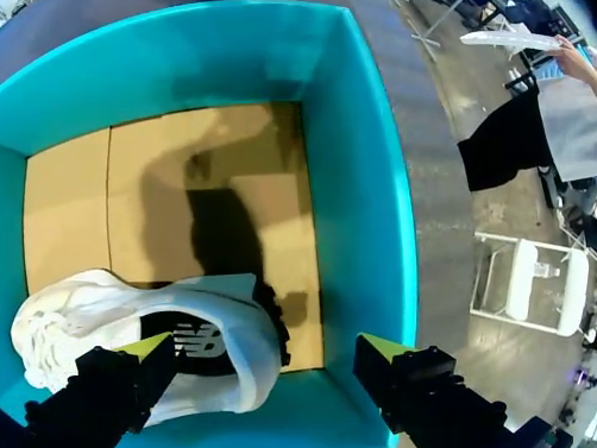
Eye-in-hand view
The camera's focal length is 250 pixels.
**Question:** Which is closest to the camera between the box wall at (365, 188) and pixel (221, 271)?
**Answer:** the box wall at (365, 188)

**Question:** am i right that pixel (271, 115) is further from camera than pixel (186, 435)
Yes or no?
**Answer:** yes

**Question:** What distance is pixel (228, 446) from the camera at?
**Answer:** 11.2 cm

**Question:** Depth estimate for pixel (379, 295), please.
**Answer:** 13.8 cm

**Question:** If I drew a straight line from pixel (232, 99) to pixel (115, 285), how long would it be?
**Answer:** 21.1 cm

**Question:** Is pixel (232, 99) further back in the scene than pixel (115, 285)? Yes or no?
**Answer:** yes

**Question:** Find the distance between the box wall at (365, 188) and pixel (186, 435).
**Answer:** 21.1 cm

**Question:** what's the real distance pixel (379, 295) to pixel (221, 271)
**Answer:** 14.7 cm

